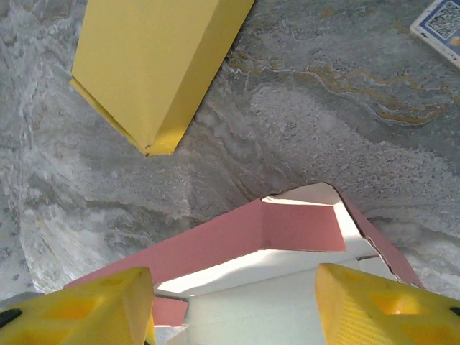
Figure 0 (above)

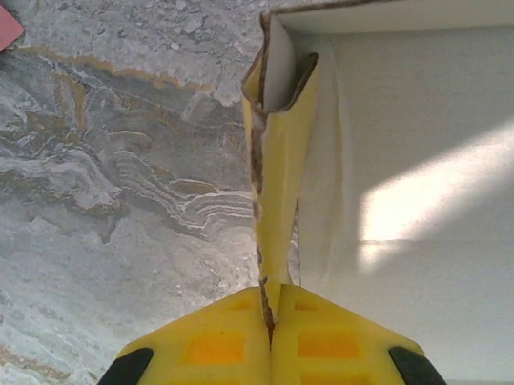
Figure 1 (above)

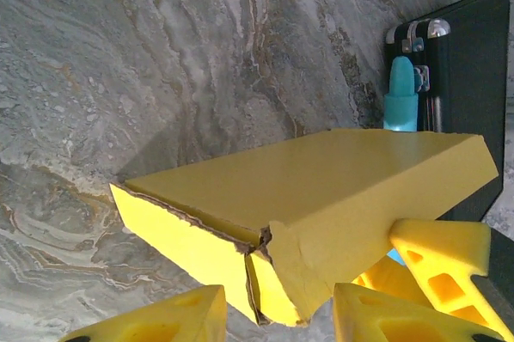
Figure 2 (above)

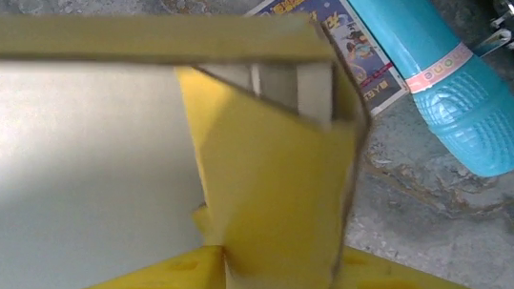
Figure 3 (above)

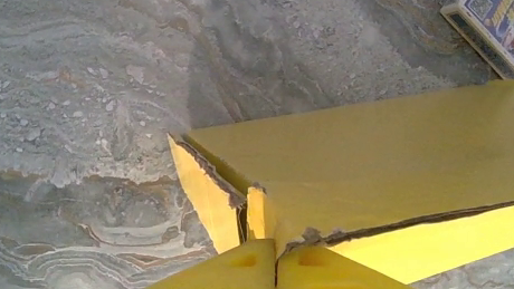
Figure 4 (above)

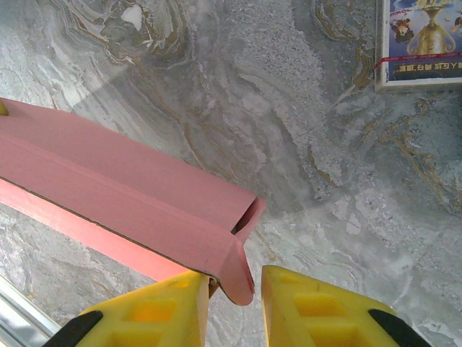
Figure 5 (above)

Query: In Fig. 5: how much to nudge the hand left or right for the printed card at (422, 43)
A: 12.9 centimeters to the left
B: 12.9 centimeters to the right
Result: B
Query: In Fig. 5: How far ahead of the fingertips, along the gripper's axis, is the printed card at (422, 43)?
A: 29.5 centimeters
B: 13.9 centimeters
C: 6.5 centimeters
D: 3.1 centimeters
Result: B
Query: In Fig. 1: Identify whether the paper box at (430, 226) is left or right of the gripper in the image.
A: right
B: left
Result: A
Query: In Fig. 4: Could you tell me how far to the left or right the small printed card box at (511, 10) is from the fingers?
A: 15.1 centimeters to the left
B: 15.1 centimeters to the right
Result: B
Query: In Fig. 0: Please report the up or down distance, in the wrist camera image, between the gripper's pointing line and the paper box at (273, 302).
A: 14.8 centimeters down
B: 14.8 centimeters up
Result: A
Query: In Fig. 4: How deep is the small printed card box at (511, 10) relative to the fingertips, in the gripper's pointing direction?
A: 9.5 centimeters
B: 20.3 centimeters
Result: B
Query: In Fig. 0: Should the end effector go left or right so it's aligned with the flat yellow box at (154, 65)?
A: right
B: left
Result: B
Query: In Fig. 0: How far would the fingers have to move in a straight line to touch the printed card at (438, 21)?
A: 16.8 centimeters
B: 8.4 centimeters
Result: A
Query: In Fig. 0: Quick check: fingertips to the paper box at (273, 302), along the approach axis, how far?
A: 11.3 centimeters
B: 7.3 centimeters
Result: A
